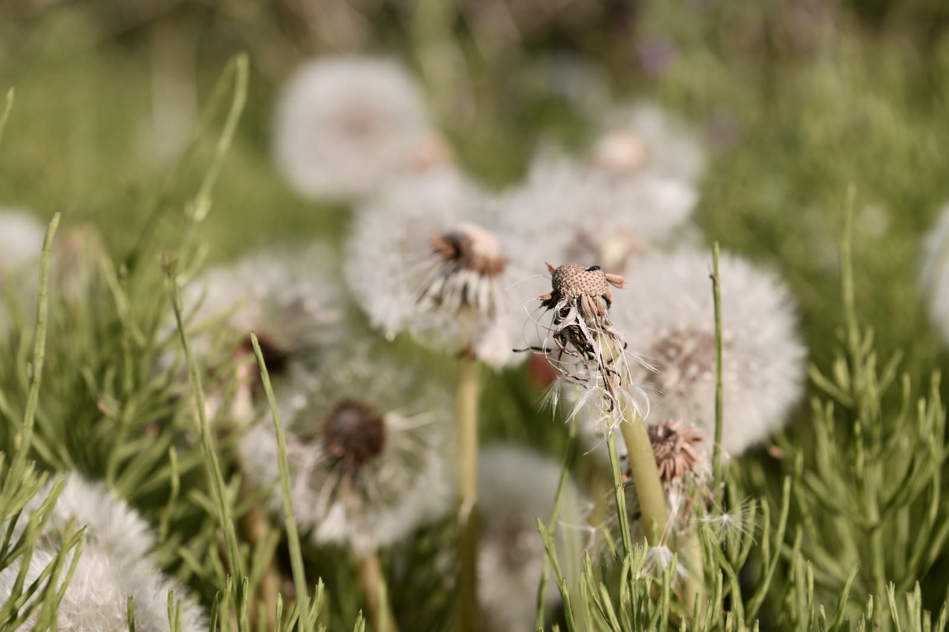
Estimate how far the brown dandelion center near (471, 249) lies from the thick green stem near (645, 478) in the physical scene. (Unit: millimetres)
66 millimetres
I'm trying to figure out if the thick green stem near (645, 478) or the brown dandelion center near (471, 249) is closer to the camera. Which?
the thick green stem
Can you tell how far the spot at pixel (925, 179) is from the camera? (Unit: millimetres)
365 millimetres
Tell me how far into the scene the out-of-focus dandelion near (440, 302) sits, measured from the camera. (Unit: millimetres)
246 millimetres
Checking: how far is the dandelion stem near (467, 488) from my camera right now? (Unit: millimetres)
248 millimetres
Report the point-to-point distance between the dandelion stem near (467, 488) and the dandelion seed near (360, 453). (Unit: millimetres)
28 millimetres
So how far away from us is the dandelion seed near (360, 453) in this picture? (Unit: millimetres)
262 millimetres
